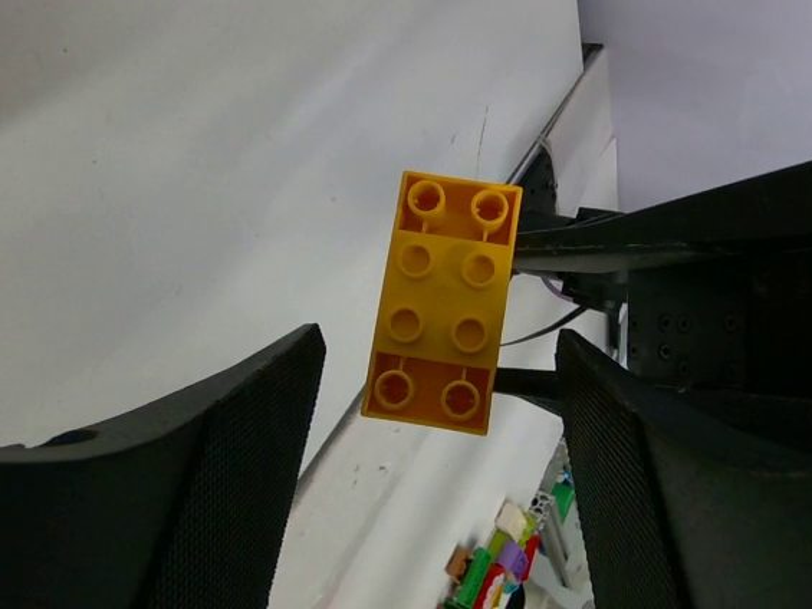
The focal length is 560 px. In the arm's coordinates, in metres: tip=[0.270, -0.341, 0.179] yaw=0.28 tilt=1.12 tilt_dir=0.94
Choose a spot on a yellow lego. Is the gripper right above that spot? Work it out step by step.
Yellow lego: at (454, 229)
Going straight down, the gripper lands at: (101, 244)
Error right in the picture ≈ 0.003 m
Error up in the picture ≈ 0.028 m
Picture right, in the arm's axes = (cos(yaw), sin(yaw)) = (cos(0.28), sin(0.28)) = (0.961, 0.276)
Picture up, in the arm's axes = (-sin(yaw), cos(yaw)) = (-0.276, 0.961)
Move = error right · picture right + error up · picture up = 0.003 · (0.961, 0.276) + 0.028 · (-0.276, 0.961) = (-0.005, 0.028) m
New position = tip + move = (0.270, -0.341) + (-0.005, 0.028) = (0.265, -0.313) m
Length of the move = √((-0.005)² + 0.028²) = 0.028 m
Lined up (within 0.02 m)? 0.028 ≥ 0.02, so no
